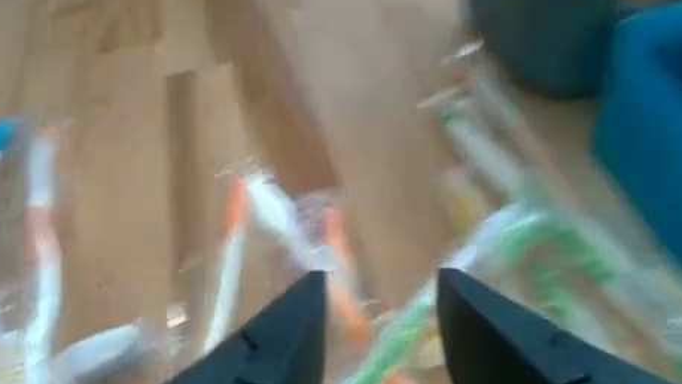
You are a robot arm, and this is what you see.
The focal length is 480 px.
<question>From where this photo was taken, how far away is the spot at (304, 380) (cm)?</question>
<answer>7.5</answer>
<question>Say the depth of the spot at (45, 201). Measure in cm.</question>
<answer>25.0</answer>
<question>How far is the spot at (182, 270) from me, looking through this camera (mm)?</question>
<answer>220</answer>
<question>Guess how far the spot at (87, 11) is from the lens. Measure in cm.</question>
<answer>36.1</answer>
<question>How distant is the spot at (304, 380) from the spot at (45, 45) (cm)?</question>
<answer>35.5</answer>
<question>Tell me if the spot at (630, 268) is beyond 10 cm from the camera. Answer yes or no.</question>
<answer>yes</answer>
